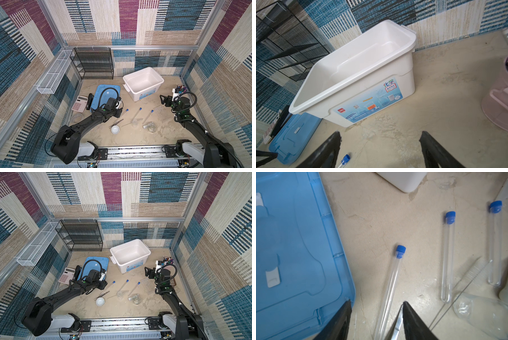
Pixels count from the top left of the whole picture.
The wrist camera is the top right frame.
Query: Gripper needs to go left or right to reach the white bin seen at (358, 90)?
[a] left
[b] right
Result: [a]
Query: Tell me how much farther the gripper must advance to line up with the white bin seen at (358, 90).
[a] 13.4 cm
[b] 22.1 cm
[c] 5.0 cm
[d] 8.2 cm
Result: [a]
